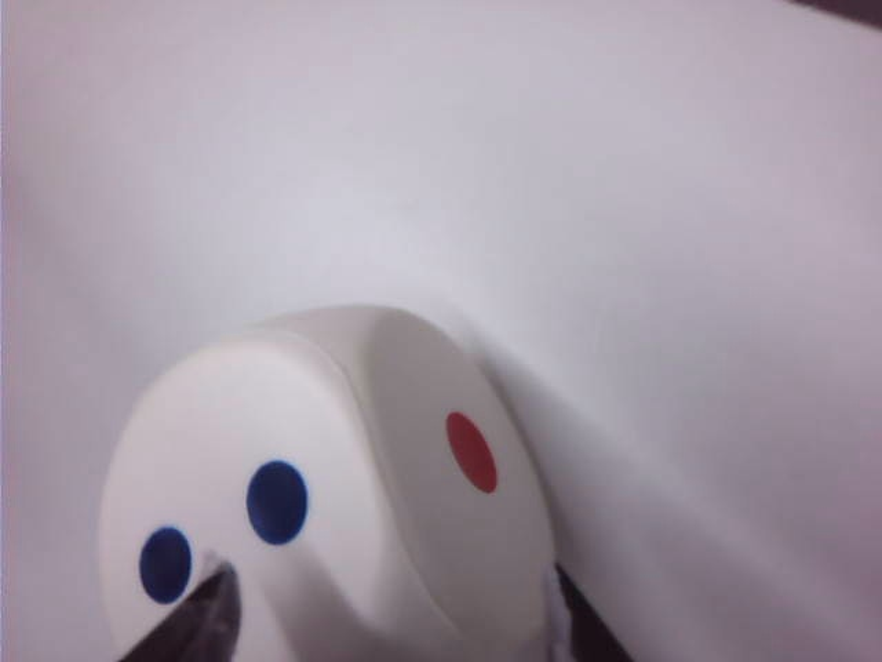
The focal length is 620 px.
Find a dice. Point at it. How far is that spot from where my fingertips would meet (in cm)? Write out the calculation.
Where the fingertips would meet: at (390, 573), depth: about 9.6 cm
Dice: at (328, 454), depth: about 12.0 cm
Forward = object depth - fingertip depth = 12.0 - 9.6 = 2.4 cm
Right of the fingertips: about -1.4 cm
Down from the fingertips: about -1.3 cm
Total distance = sqrt(forward^2 + right^2 + down^2) = sqrt(2.4^2 + (-1.4)^2 + (-1.3)^2) = 3.1 cm
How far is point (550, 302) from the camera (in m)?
0.208
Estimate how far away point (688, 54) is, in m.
0.203
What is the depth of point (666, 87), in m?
0.204
